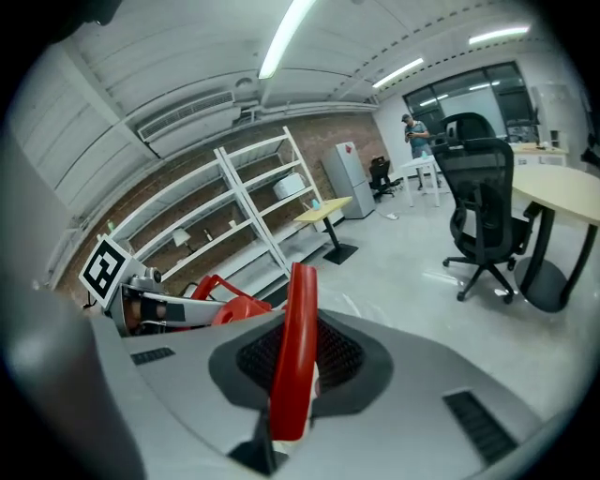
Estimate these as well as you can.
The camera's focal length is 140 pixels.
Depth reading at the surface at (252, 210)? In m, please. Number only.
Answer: 1.72
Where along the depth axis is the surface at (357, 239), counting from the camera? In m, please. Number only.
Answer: 2.16
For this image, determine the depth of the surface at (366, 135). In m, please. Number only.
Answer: 3.34
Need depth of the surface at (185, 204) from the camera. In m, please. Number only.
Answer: 1.80
